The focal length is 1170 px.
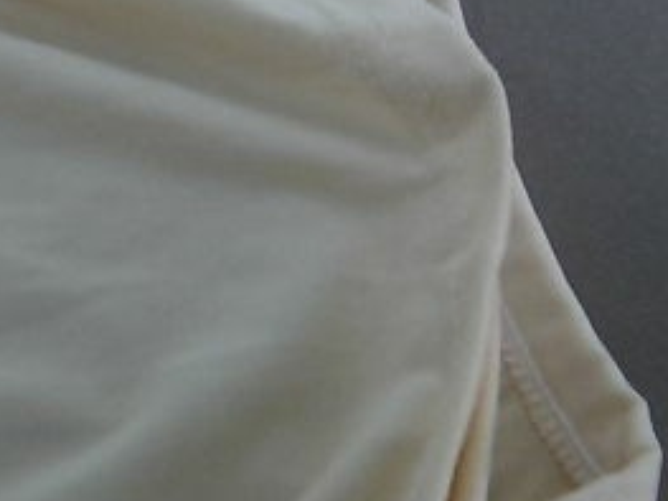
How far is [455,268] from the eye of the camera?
0.659ft

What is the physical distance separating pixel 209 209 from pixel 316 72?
3.2 cm

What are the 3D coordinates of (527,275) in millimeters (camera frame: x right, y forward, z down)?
(33, 204, 4)

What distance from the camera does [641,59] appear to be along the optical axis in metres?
0.227

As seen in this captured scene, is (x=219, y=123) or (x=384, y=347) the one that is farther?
(x=219, y=123)

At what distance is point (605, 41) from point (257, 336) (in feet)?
0.298

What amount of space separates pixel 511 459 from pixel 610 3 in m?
0.096

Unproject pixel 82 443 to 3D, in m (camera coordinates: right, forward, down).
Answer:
(-0.042, 0.198, 0.033)

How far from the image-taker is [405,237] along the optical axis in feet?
0.679

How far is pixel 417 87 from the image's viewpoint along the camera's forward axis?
0.697 feet

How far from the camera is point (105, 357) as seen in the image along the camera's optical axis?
207 mm

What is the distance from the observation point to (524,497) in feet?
0.624

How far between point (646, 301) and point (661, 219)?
0.016 m

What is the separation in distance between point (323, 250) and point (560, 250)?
0.043 meters

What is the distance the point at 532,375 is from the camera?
0.647 ft

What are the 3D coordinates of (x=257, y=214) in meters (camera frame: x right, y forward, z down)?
(-0.014, 0.216, -0.007)

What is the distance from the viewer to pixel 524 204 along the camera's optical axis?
0.211 metres

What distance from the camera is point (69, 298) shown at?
213 millimetres

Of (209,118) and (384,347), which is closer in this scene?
(384,347)
